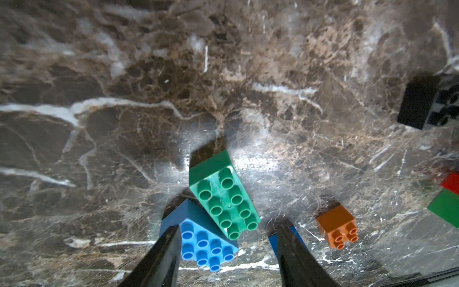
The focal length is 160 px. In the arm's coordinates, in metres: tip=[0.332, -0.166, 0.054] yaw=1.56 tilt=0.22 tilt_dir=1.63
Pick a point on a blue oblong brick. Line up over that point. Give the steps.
Blue oblong brick: pixel (206, 245)
Where the gripper would land: (221, 208)
Gap right in the picture ≈ -0.014 m
Gap up in the picture ≈ -0.034 m
Picture right, in the arm's axes = (cos(yaw), sin(yaw)) = (cos(1.56), sin(1.56)) = (0.011, 1.000)
Picture up, in the arm's axes = (-sin(yaw), cos(yaw)) = (-1.000, 0.011)
Move = gap right × picture right + gap up × picture up = -0.014 × (0.011, 1.000) + (-0.034) × (-1.000, 0.011) = (0.034, -0.014) m
Goal = tip + move = (0.332, -0.166) + (0.034, -0.014) = (0.366, -0.180) m
Length of the move = √(0.034² + (-0.014)²) = 0.037 m
Lined up before the move (within 0.02 m)? 0.037 ≥ 0.02, so no
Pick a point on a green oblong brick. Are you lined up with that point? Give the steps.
Green oblong brick: pixel (224, 199)
Where the gripper would land: (221, 208)
Gap right in the picture ≈ 0.002 m
Gap up in the picture ≈ 0.006 m
Picture right, in the arm's axes = (cos(yaw), sin(yaw)) = (cos(1.56), sin(1.56)) = (0.011, 1.000)
Picture up, in the arm's axes = (-sin(yaw), cos(yaw)) = (-1.000, 0.011)
Move = gap right × picture right + gap up × picture up = 0.002 × (0.011, 1.000) + 0.006 × (-1.000, 0.011) = (-0.006, 0.002) m
Goal = tip + move = (0.332, -0.166) + (-0.006, 0.002) = (0.326, -0.164) m
Length of the move = √((-0.006)² + 0.002²) = 0.006 m
Lined up (within 0.02 m)? 0.006 < 0.02, so yes
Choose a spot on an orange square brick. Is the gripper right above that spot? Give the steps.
Orange square brick: pixel (337, 226)
Where the gripper would land: (221, 208)
Gap right in the picture ≈ 0.122 m
Gap up in the picture ≈ -0.058 m
Picture right, in the arm's axes = (cos(yaw), sin(yaw)) = (cos(1.56), sin(1.56)) = (0.011, 1.000)
Picture up, in the arm's axes = (-sin(yaw), cos(yaw)) = (-1.000, 0.011)
Move = gap right × picture right + gap up × picture up = 0.122 × (0.011, 1.000) + (-0.058) × (-1.000, 0.011) = (0.059, 0.121) m
Goal = tip + move = (0.332, -0.166) + (0.059, 0.121) = (0.391, -0.045) m
Length of the move = √(0.059² + 0.121²) = 0.135 m
Lined up (within 0.02 m)? 0.135 ≥ 0.02, so no
